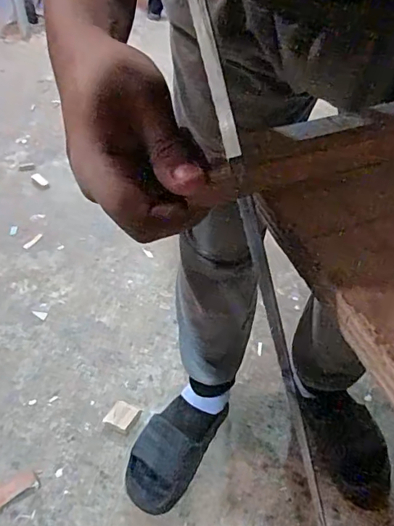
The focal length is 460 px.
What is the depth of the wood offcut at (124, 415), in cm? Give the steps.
Opposite edges: (110, 409), (136, 422)
Real size ≈ 5.8 cm
Size in pixels = √((136 − 110)² + (422 − 409)²) = 29 px
Depth = focal length × real size ÷ size in pixels = 460 × 5.8 ÷ 29 = 92.0 cm
